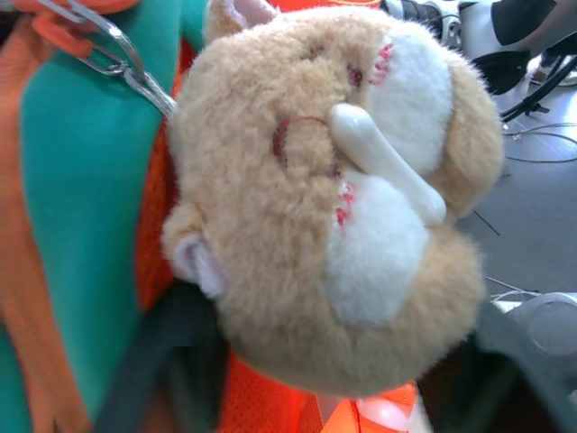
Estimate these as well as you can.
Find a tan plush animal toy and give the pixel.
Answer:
[334, 207]
